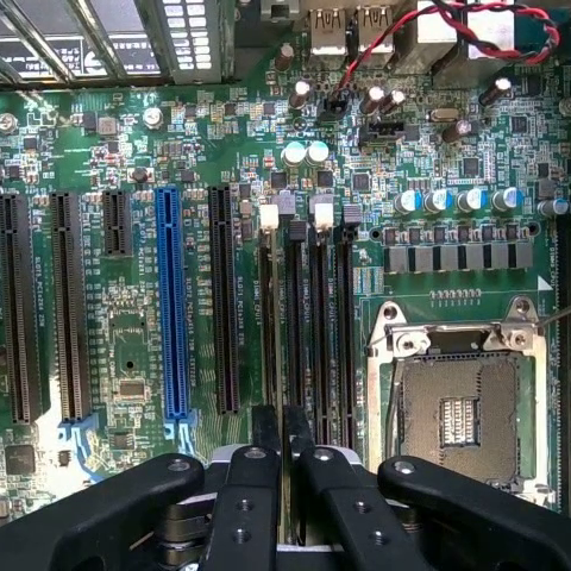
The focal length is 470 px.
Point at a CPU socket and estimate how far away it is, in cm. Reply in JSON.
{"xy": [458, 418], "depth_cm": 19.6}
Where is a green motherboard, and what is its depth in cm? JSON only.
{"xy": [124, 346], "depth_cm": 19.4}
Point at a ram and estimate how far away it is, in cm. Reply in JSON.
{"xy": [275, 357], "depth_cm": 19.1}
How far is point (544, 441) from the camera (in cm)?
19.8
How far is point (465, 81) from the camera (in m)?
0.187
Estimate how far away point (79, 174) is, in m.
0.190
